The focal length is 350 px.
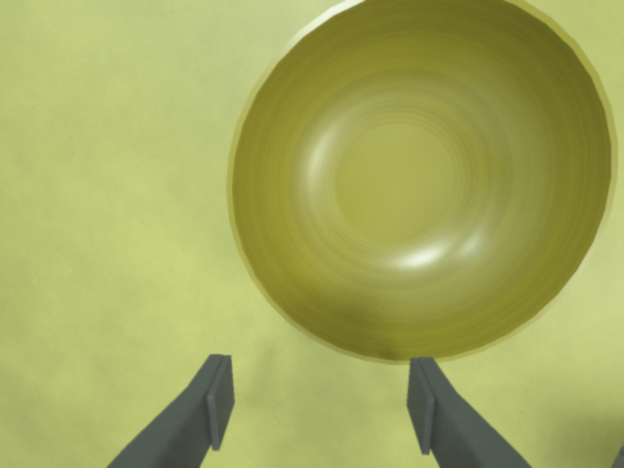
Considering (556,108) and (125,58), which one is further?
(125,58)

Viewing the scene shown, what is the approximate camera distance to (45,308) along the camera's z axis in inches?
10.46

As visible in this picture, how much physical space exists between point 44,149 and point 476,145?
11.04 inches

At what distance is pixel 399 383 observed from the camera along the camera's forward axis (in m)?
0.269

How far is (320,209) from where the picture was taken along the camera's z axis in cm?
23.0

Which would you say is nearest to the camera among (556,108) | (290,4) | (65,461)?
(556,108)

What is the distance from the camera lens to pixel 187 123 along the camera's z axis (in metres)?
0.225

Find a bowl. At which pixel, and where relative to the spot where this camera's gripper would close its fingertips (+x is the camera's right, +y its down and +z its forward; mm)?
(421, 175), offset (67, -88, 103)

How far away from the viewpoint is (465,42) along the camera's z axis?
17.6cm

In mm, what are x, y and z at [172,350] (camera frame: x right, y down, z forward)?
(-108, 90, 271)

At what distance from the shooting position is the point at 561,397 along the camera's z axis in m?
0.266

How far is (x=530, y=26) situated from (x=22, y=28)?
0.283 meters

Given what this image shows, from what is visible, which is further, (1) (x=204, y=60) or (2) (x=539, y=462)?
(2) (x=539, y=462)

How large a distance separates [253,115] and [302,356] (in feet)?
0.594

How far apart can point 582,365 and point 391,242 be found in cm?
17.4

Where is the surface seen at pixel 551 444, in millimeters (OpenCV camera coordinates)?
(190, 167, 278)

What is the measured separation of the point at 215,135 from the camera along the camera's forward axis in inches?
8.91

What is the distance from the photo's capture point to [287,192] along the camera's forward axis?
21.4 cm
